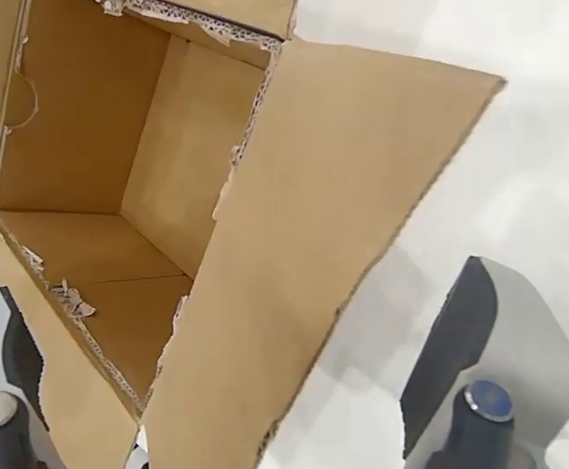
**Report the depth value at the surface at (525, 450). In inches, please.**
3.3 inches

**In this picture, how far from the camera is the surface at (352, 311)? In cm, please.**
36.0 centimetres

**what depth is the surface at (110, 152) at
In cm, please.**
49.0 centimetres

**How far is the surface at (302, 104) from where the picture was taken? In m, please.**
0.181 metres

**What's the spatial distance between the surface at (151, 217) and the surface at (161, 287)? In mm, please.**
112 millimetres

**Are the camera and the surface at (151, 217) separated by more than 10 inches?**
yep

